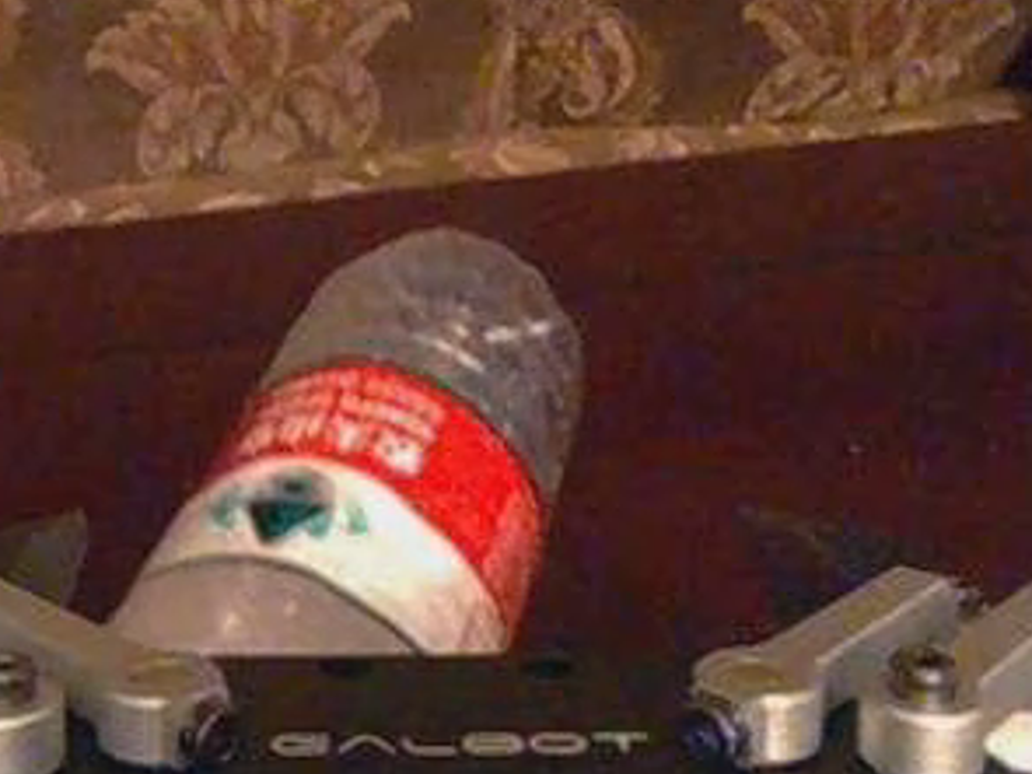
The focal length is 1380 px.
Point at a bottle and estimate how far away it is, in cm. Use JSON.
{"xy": [365, 516], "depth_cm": 22.6}
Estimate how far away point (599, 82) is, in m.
1.423
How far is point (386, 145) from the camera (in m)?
1.405
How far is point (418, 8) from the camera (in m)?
1.390
